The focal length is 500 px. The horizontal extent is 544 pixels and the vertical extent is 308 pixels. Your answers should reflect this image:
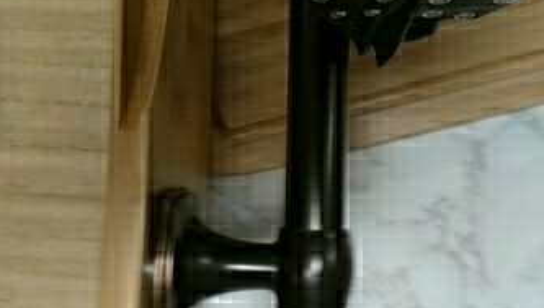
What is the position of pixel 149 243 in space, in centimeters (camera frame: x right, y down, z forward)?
(-3.7, 2.7, 15.5)

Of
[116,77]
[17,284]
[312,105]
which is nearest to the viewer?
[116,77]

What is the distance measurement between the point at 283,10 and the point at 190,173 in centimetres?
10.1

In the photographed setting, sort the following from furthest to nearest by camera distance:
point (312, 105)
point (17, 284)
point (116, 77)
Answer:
point (17, 284), point (312, 105), point (116, 77)

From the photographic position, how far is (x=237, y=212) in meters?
0.26

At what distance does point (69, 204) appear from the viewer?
0.783 ft

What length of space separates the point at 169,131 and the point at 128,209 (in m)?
0.03

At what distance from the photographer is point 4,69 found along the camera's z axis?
24.3 cm

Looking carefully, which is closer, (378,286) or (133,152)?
(133,152)

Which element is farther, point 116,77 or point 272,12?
point 272,12

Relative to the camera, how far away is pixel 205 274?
16.5cm

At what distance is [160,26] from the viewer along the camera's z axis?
0.17 m

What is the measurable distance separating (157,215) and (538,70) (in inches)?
7.63

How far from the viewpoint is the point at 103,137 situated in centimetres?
23.9

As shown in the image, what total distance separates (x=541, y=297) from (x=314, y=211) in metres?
0.15

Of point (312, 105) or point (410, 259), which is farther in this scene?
point (410, 259)

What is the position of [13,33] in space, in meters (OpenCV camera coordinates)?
(-0.125, -0.059, 0.244)

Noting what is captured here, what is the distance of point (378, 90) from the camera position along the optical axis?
24.8 cm

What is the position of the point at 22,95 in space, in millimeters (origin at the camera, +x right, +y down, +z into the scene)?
(-120, -28, 242)

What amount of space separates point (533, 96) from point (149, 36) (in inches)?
7.26

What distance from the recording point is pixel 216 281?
0.544 feet

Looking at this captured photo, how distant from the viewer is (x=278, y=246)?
17.3cm

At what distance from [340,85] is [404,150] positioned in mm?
91
